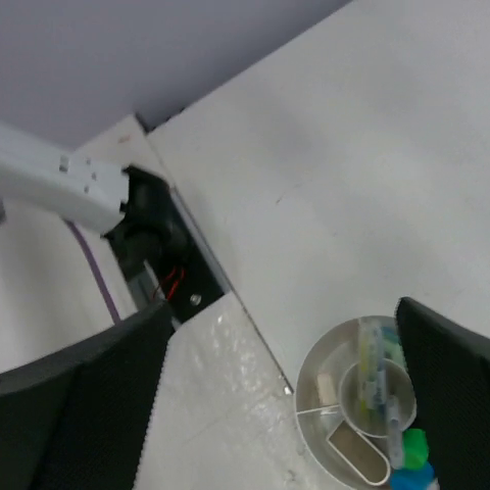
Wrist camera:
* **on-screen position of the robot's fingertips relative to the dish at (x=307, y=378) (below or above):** above
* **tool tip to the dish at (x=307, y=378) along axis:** 2.9 inches
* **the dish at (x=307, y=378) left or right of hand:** right
